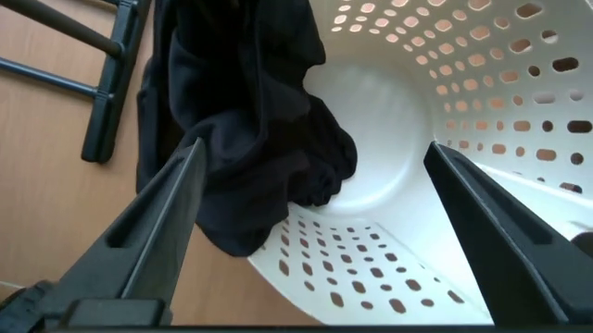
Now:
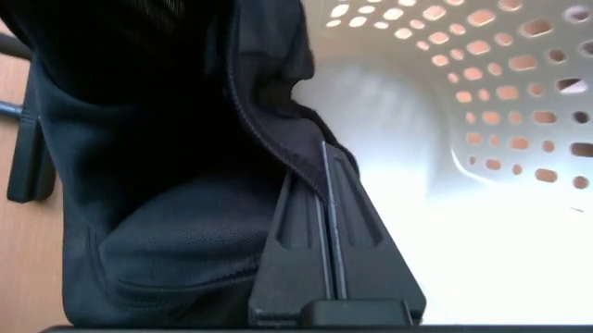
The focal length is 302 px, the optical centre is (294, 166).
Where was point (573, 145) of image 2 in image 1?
[516, 124]
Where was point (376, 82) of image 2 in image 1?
[374, 78]
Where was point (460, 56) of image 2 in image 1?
[435, 56]
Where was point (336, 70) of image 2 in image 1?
[341, 67]
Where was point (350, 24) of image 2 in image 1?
[350, 30]
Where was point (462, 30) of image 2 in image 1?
[433, 35]
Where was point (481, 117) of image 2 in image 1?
[455, 106]
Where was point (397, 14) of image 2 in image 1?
[384, 22]
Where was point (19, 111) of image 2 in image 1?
[95, 91]
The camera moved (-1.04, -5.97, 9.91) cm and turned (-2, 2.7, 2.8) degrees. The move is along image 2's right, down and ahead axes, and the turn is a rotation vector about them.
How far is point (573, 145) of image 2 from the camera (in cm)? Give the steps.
Same point in image 1: (516, 124)
Lens distortion: small
Corrected for the turn = (516, 124) rotated by (2, -2.7, -2.8) degrees = (494, 105)
Parallax in x = 494 − 573 = -79 px
Pixels from centre = 494 − 294 = 200 px
Depth = (focal length × move right − pixels from centre × move ahead) ÷ parallax = (302 × (-1.04) − 200 × 9.91) ÷ (-79) = (-314.08 − 1982) ÷ (-79) = -2296.08 ÷ (-79) = 29.1 cm
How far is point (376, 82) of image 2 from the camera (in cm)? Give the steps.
Same point in image 1: (374, 78)
Lens distortion: small
Corrected for the turn = (374, 78) rotated by (2, -2.7, -2.8) degrees = (355, 64)
Parallax in x = 355 − 376 = -21 px
Pixels from centre = 355 − 294 = 61 px
Depth = (focal length × move right − pixels from centre × move ahead) ÷ parallax = (302 × (-1.04) − 61 × 9.91) ÷ (-21) = (-314.08 − 604.51) ÷ (-21) = -918.59 ÷ (-21) = 43.7 cm
